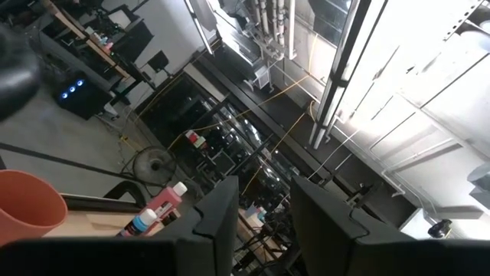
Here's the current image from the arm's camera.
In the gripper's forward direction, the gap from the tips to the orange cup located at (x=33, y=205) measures 133mm.
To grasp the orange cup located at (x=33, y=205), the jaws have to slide left.
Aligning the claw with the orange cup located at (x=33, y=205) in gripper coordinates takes 247mm to the left and 105mm down.
